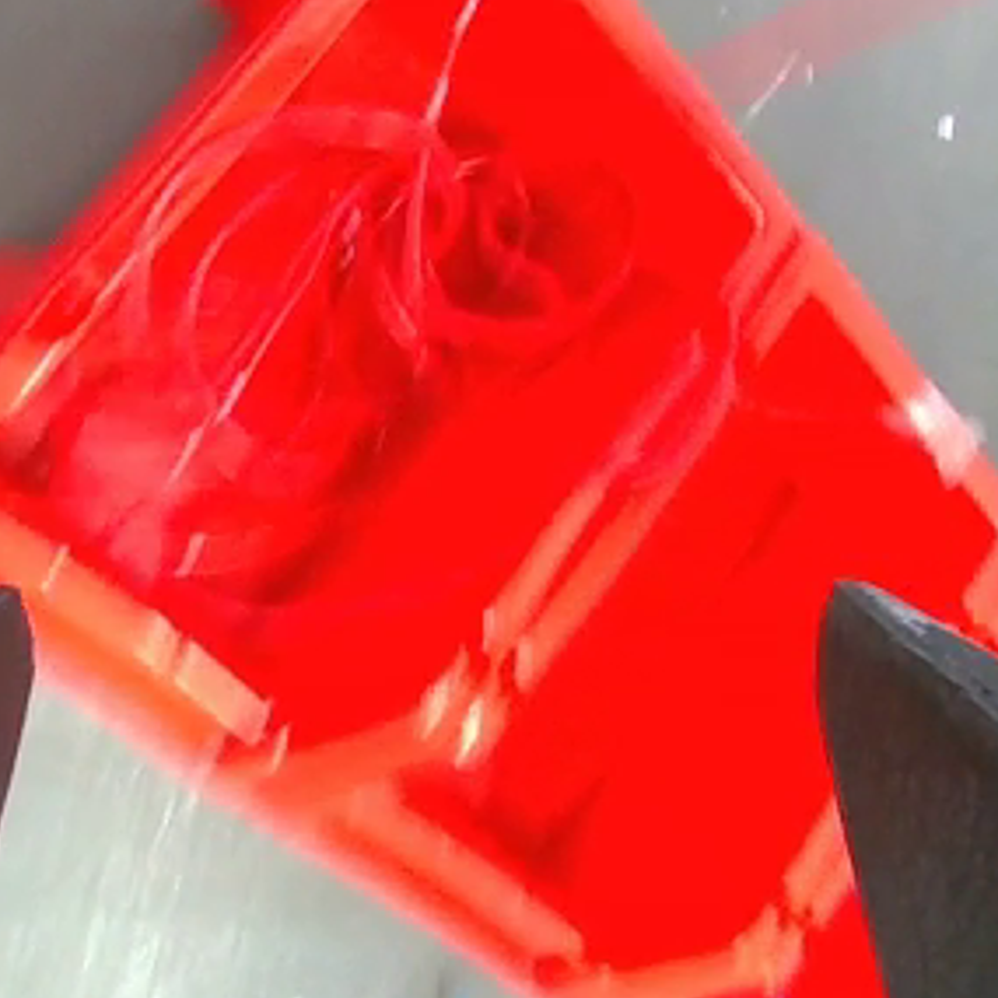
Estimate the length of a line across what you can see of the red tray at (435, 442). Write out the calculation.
Actual span: about 18.8 cm
Opposite edges: (369, 887), (822, 246)
Apparent span = sqrt((822 - 369)^2 + (887 - 246)^2) = 785 px
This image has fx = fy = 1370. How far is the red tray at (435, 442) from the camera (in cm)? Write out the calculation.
Distance = focal length * actual span / apparent span = 1370 * 18.8 / 785 = 32.8 cm
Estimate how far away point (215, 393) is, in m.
0.33
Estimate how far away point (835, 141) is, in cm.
41.7
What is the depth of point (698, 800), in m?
0.38
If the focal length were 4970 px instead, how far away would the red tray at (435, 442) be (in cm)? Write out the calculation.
Distance = focal length * actual span / apparent span = 4970 * 18.8 / 785 = 119.0 cm
